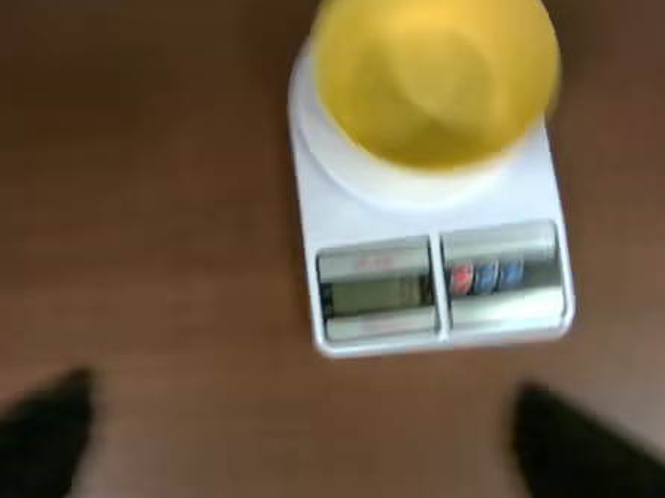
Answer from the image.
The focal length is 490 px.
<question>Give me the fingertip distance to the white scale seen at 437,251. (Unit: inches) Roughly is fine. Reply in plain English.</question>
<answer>Distance is 8 inches.</answer>
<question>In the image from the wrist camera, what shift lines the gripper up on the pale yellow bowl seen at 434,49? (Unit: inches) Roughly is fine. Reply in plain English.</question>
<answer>Needs 3 inches right and 2 inches up to point at the pale yellow bowl seen at 434,49.</answer>
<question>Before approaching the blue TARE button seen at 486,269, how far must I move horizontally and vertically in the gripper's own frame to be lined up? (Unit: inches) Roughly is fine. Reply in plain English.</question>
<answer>To line the gripper up with the blue TARE button seen at 486,269 in its own frame, it should move 4 inches right and 3 inches down.</answer>
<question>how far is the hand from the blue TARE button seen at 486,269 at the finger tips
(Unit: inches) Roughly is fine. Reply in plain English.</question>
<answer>About 8 inches from the blue TARE button seen at 486,269.</answer>
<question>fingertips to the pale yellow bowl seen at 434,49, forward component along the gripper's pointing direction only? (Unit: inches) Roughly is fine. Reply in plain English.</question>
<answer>The pale yellow bowl seen at 434,49: 9 inches.</answer>
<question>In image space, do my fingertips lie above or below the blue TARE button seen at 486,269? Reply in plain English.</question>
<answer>In the picture, the fingertips are below the blue TARE button seen at 486,269.</answer>
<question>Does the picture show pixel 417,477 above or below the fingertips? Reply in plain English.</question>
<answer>In the picture, pixel 417,477 is below the fingertips.</answer>
